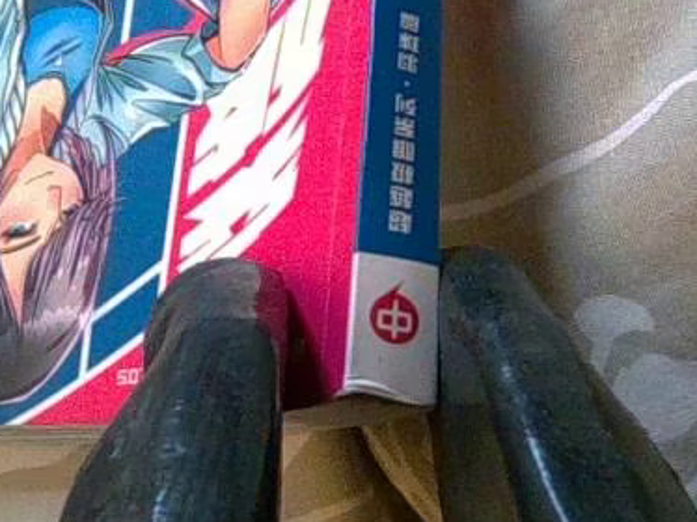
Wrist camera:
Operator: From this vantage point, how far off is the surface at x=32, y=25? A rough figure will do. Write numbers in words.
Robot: one hundred sixty-eight millimetres
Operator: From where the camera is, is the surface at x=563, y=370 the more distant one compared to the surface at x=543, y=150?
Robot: no
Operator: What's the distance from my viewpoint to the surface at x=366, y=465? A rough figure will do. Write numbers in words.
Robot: one hundred three millimetres
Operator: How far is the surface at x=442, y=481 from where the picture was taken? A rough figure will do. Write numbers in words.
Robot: ninety-three millimetres
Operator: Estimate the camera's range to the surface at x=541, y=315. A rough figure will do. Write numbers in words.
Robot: ninety millimetres
